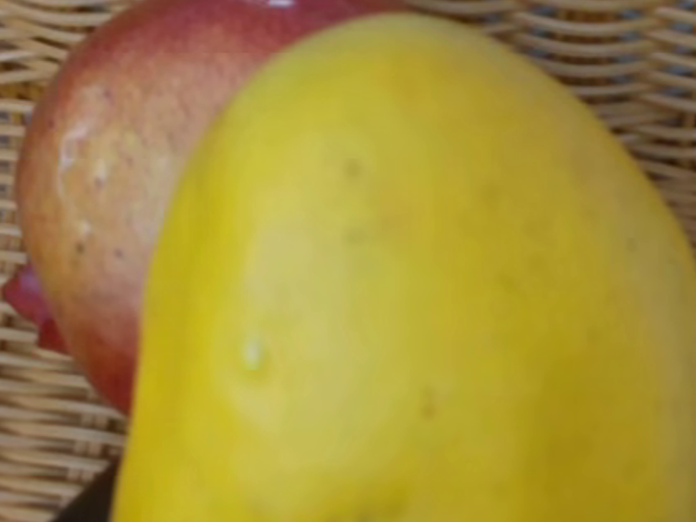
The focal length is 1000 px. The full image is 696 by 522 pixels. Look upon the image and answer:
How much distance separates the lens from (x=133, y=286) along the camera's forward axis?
0.129 metres

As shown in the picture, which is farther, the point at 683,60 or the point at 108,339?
the point at 683,60

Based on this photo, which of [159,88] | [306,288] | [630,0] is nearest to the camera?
[306,288]

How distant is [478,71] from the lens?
8.7 cm

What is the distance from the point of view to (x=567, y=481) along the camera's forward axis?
76 mm

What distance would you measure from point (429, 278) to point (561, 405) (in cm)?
1.4

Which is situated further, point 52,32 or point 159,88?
point 52,32

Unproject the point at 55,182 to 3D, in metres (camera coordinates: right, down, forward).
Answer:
(-0.038, -0.010, 0.134)

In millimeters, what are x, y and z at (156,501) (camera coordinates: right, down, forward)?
(-15, 19, 80)

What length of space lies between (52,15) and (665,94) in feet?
0.362

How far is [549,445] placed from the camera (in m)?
0.076

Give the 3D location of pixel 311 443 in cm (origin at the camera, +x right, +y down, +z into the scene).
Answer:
(-0.3, 1.3, 7.4)

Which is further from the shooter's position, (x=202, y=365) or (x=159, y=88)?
(x=159, y=88)

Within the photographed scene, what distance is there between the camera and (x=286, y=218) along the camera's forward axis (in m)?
0.079

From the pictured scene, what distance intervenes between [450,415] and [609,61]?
0.115m

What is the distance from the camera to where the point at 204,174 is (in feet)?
0.283

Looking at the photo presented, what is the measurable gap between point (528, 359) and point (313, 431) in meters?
0.017

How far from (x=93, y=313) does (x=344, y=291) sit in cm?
6.6

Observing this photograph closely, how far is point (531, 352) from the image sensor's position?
0.077 meters

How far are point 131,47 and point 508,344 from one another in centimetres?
7.7

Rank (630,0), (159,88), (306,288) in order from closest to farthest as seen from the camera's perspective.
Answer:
(306,288), (159,88), (630,0)

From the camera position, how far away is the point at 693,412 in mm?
85

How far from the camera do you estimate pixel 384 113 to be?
0.265ft
